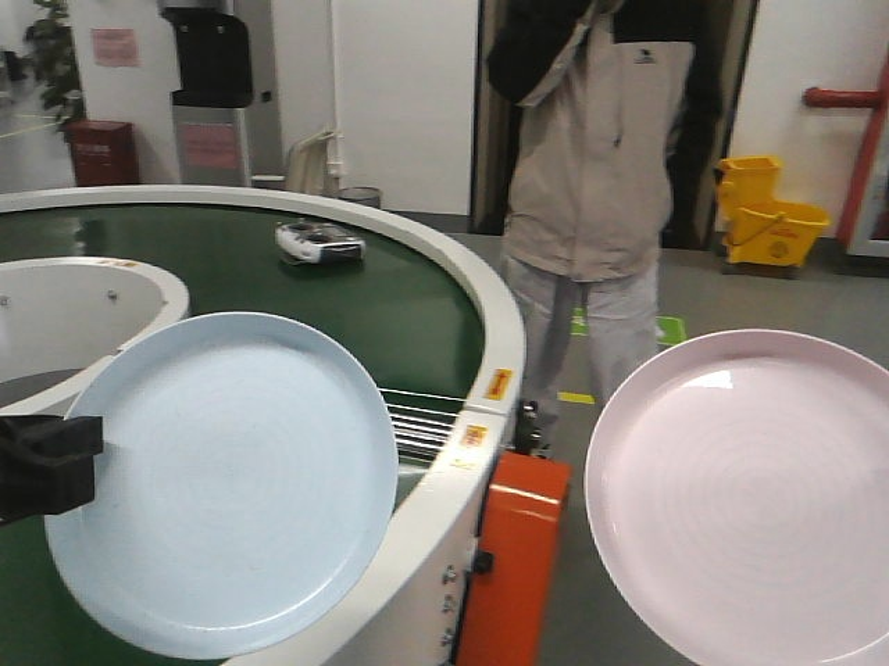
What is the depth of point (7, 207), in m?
1.708
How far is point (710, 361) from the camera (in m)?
0.410
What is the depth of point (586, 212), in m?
1.478
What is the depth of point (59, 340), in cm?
138.9
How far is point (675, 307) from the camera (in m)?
1.609
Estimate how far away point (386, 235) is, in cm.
162.2
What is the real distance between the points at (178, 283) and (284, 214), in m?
0.545
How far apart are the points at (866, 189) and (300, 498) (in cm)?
366.1
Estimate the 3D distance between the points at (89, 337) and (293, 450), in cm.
120.0
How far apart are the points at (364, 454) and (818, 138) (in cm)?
356.6
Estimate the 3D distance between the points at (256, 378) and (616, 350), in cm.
130.1
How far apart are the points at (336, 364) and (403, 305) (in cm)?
86.5
